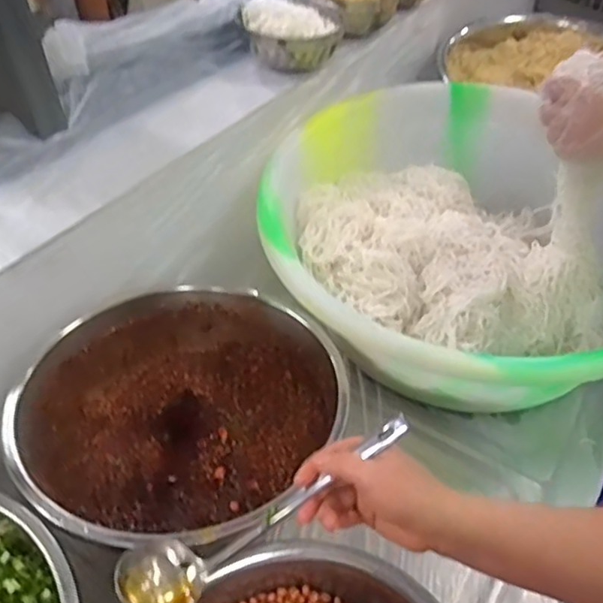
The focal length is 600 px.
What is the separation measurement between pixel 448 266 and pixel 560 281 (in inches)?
6.80

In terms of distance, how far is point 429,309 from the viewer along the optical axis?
0.809 m

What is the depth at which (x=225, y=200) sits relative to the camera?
887mm

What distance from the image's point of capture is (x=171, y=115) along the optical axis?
895 mm

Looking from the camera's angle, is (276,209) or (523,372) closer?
(523,372)

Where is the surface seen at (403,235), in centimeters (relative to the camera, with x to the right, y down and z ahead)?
(15.0, -9.6, 86.4)

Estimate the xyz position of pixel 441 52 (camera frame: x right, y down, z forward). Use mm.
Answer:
(295, -519, 1251)

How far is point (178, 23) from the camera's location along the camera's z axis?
3.286 ft

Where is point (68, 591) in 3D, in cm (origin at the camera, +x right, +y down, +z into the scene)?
(-19.3, 24.3, 51.2)

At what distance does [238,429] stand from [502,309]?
0.404m

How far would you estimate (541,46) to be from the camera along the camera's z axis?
1.346m

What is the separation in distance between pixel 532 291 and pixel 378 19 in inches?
22.64

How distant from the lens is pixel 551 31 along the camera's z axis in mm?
1385

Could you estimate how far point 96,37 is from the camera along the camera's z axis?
0.954 metres

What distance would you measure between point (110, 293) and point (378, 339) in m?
0.339

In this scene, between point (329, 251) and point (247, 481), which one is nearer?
point (247, 481)

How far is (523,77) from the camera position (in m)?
1.310

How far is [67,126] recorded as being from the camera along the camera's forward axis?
32.00 inches

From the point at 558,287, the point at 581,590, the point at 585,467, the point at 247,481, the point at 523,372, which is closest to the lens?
the point at 581,590

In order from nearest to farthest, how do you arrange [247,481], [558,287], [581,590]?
[581,590] < [247,481] < [558,287]

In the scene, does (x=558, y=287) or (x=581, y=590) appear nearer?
(x=581, y=590)

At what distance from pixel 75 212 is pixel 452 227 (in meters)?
0.525

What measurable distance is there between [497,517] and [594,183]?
18.96 inches
